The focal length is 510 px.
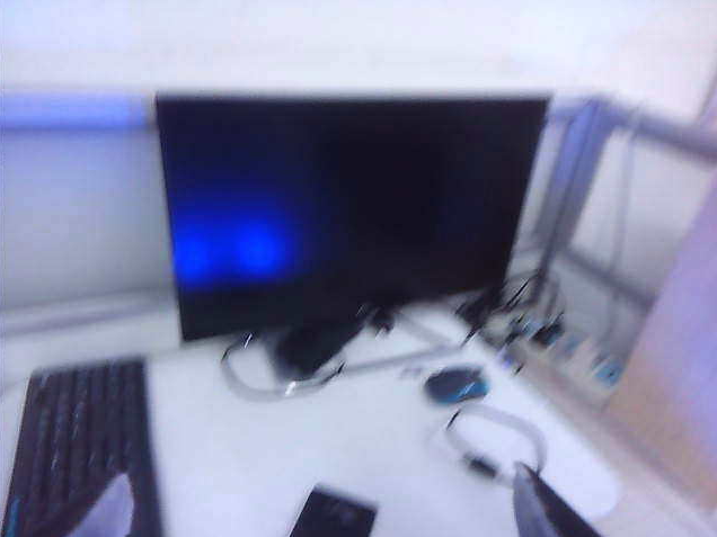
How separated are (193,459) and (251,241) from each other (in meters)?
0.28

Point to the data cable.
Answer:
(484,466)

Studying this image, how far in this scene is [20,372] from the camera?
72.2 centimetres

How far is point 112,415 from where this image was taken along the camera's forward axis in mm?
664

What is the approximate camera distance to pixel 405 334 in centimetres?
89.9

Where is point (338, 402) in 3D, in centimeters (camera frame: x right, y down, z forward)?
(-2.9, 19.6, 74.7)

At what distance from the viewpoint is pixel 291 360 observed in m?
0.79

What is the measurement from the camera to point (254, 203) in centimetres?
64.3

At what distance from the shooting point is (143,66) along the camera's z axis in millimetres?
655

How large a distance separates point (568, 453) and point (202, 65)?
718 millimetres

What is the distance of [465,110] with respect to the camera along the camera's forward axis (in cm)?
69.3

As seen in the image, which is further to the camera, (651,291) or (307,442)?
(651,291)

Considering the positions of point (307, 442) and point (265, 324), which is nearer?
point (307, 442)

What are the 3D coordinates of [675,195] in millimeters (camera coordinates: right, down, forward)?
(508, -117, 815)

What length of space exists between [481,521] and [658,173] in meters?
0.62

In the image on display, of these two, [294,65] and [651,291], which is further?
[651,291]

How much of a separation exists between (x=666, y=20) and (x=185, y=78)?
870 mm

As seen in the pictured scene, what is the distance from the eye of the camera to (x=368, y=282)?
773 mm
